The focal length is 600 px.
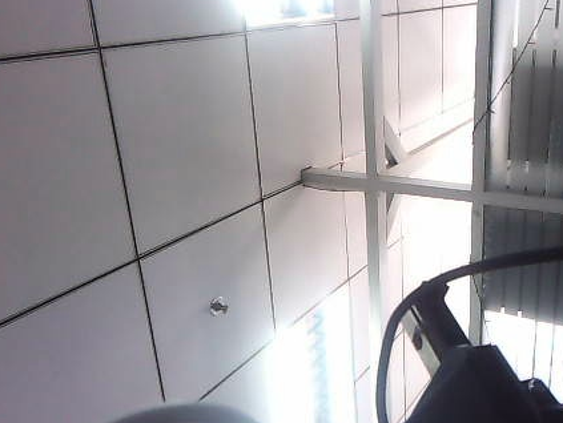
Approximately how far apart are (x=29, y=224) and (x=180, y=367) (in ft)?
2.201

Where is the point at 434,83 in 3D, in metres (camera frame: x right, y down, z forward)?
(0.764, -0.643, 2.980)

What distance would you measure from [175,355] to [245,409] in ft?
1.456

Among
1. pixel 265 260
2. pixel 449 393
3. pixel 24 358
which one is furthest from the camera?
pixel 265 260

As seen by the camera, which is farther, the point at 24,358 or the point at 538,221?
the point at 538,221

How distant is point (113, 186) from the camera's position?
63.26 inches

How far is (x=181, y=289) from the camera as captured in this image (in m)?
1.836

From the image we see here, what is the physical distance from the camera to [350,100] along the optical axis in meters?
2.427

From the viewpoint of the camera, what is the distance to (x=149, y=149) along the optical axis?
1682mm

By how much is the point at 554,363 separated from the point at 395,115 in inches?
50.73

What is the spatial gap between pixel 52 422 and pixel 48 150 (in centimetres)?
66.9

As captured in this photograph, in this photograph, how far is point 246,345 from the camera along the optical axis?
2.111m

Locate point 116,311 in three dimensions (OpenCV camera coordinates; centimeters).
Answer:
(-43.8, 26.9, 166.3)

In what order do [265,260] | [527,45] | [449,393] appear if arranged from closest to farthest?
[449,393]
[527,45]
[265,260]

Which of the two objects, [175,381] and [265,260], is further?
[265,260]

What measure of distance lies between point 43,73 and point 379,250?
1255mm

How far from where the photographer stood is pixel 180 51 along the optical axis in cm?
172.4

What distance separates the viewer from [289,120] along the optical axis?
7.008ft

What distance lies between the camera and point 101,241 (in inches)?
62.92

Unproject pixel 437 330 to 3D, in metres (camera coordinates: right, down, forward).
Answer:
(0.053, 0.041, 0.202)

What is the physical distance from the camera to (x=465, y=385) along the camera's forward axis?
0.559 feet

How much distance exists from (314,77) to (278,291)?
2.619 feet
